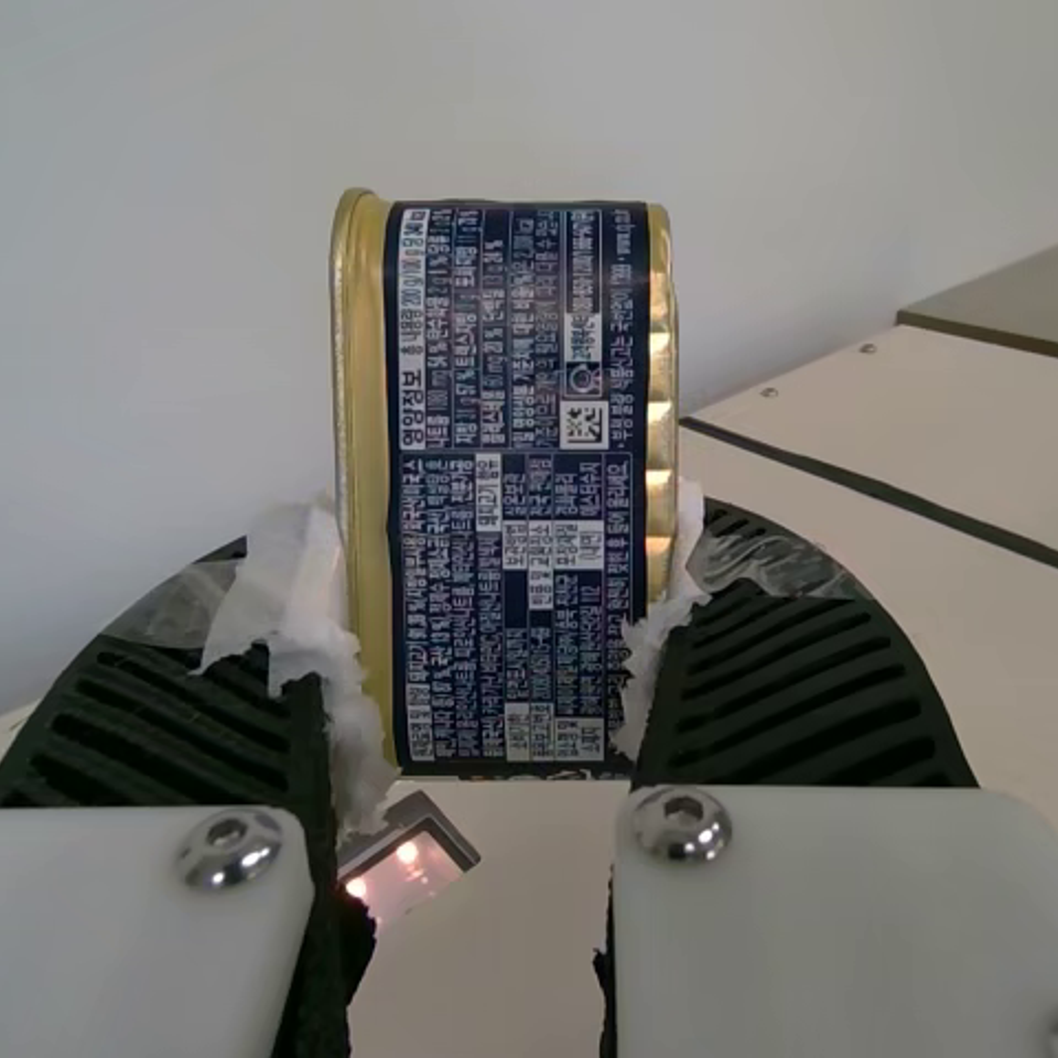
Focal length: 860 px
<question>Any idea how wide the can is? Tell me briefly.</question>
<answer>4.5 cm wide.</answer>
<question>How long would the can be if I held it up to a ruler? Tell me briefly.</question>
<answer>It measures roughly 7.7 cm.</answer>
